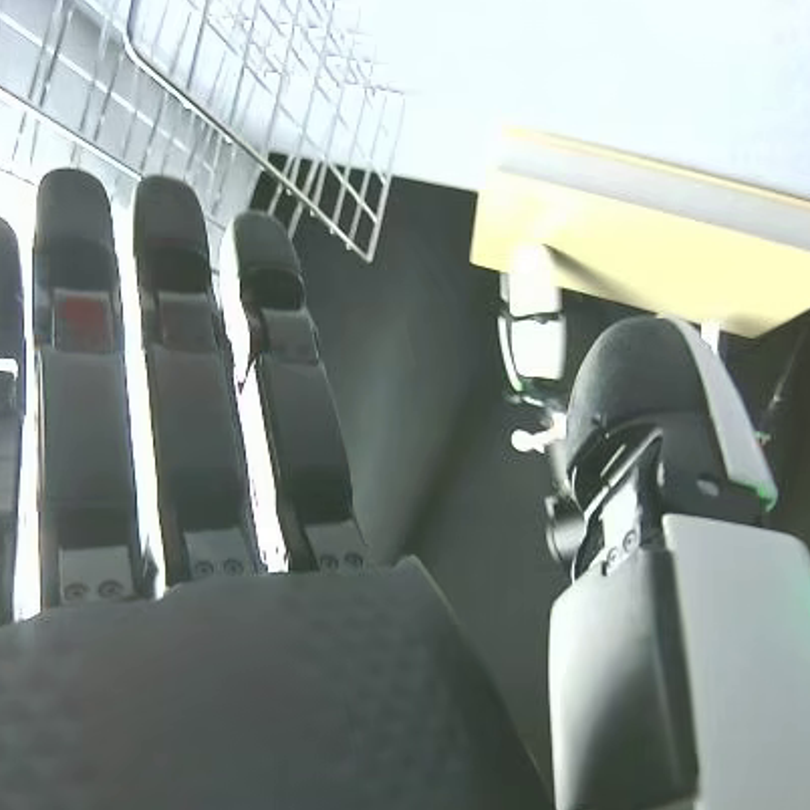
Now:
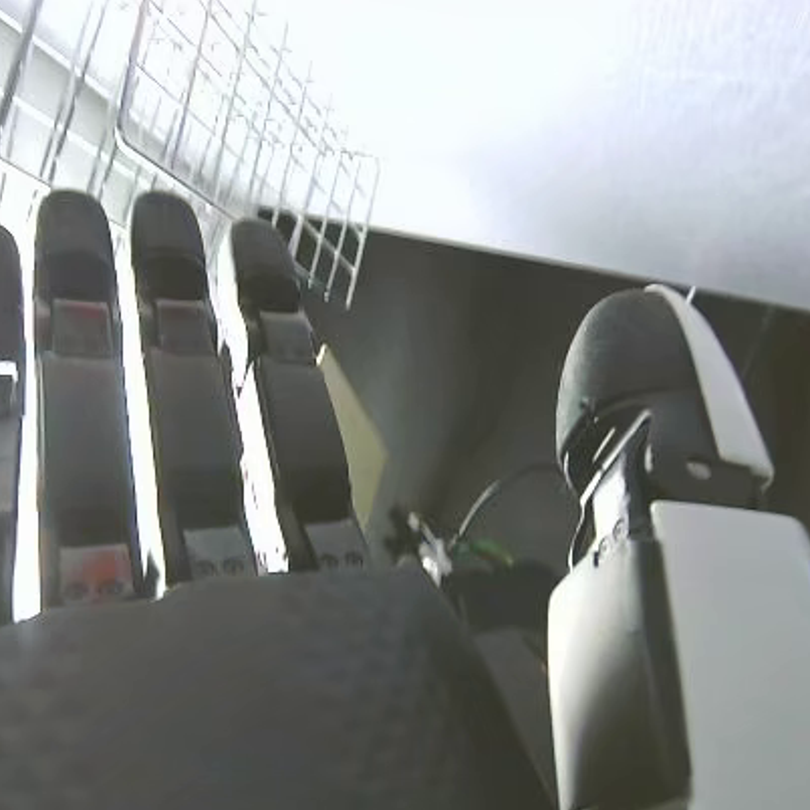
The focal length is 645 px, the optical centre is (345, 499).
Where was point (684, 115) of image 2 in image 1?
[774, 46]
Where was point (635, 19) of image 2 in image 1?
out of view
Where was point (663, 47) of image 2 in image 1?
out of view
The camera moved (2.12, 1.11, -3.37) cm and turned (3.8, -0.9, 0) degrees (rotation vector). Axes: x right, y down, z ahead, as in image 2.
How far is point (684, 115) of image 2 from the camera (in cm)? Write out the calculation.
Same point in image 1: (774, 46)
Lens distortion: too large to triangulate
Depth ≈ 29.3 cm
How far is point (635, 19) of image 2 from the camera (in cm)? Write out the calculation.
Same point in image 1: out of view, so can't triangulate
Depth ≈ 23.9 cm
